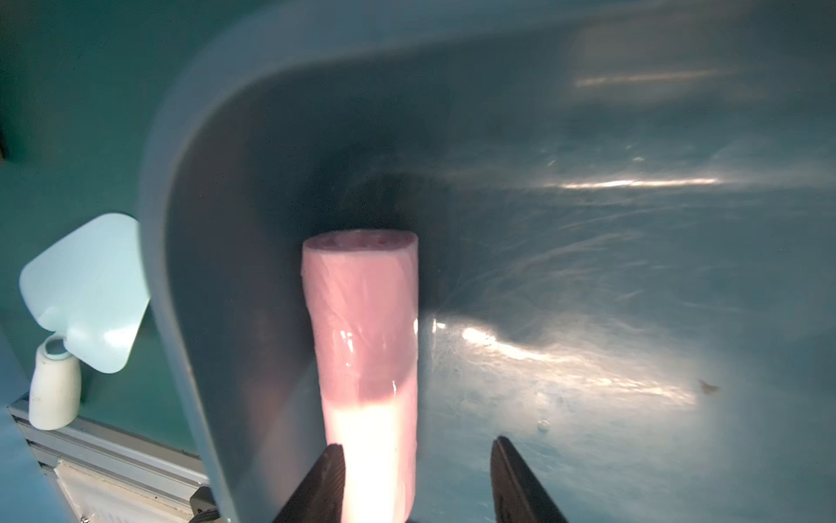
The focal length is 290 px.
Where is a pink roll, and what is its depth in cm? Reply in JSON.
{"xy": [358, 266], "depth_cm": 9.0}
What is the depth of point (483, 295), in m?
0.124
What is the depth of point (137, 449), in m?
0.263
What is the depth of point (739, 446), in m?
0.119
